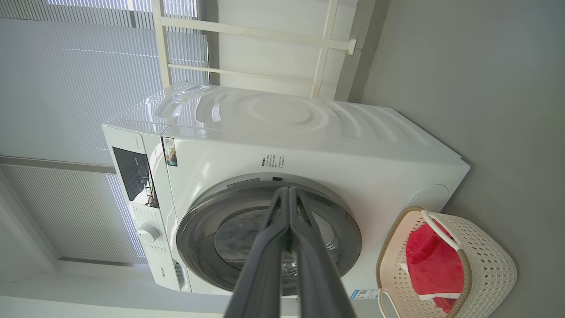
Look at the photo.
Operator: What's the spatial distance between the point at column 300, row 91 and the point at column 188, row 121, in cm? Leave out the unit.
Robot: 82.1
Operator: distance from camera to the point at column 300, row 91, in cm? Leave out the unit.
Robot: 118.1
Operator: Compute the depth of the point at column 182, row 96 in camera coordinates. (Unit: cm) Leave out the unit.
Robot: 61.6
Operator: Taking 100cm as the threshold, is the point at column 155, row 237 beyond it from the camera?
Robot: No.
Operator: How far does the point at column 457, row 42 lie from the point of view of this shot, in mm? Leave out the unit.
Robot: 544
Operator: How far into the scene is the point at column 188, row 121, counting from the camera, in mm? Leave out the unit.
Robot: 479
